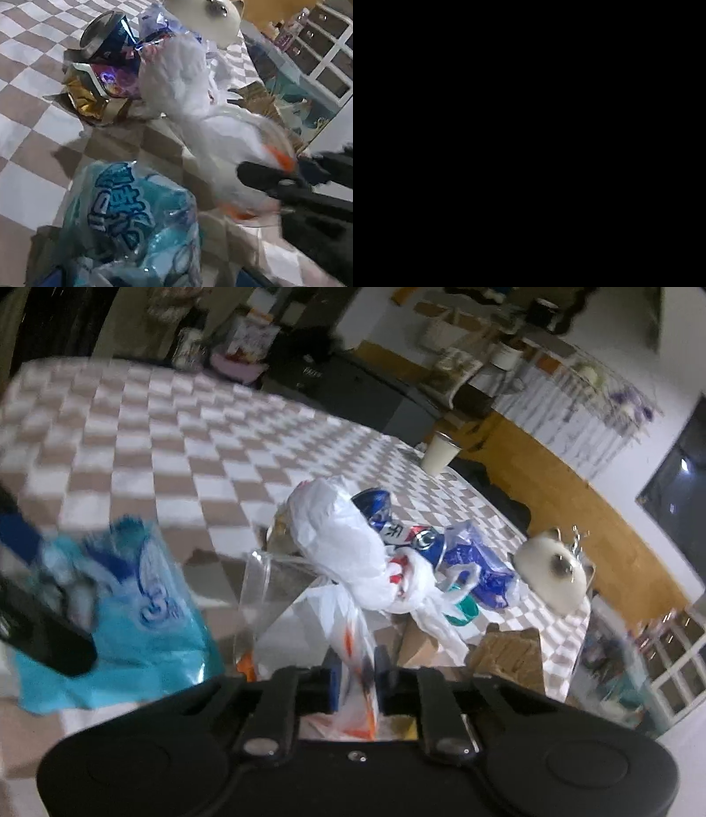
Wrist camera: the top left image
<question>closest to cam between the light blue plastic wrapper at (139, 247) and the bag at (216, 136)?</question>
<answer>Of the two, the light blue plastic wrapper at (139, 247) and the bag at (216, 136), the one nearest the camera is the light blue plastic wrapper.</answer>
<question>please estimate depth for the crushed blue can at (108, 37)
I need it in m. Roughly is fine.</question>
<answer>The distance from the camera to the crushed blue can at (108, 37) is 0.32 m.</answer>
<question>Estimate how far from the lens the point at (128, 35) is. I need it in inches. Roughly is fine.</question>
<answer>Seen from the camera, the point at (128, 35) lies at a depth of 13 in.</answer>
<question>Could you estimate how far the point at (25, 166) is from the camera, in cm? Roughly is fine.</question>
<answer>The point at (25, 166) has a depth from the camera of 20 cm.</answer>
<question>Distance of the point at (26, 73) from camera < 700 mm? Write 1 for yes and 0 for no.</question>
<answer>1</answer>
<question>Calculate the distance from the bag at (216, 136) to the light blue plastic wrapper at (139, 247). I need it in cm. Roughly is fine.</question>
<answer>The vector from the bag at (216, 136) to the light blue plastic wrapper at (139, 247) has a length of 11 cm.</answer>
